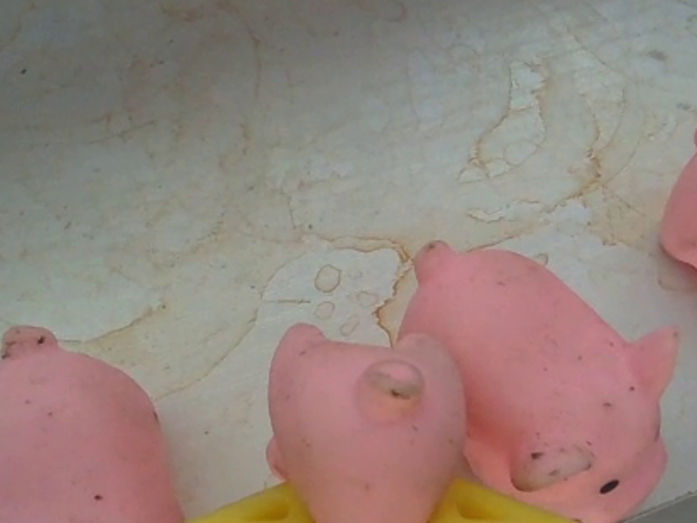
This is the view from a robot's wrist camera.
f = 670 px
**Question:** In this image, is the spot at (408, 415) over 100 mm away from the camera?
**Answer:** nope

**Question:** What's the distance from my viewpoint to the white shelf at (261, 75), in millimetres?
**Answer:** roughly 138 mm

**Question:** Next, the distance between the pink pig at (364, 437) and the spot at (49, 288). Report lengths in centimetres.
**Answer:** roughly 7.3 cm

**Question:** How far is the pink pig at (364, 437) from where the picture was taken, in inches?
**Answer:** roughly 3.0 in

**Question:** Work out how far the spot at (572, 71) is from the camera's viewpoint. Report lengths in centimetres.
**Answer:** roughly 14.1 cm

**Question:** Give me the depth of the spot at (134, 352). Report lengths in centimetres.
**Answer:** roughly 11.7 cm

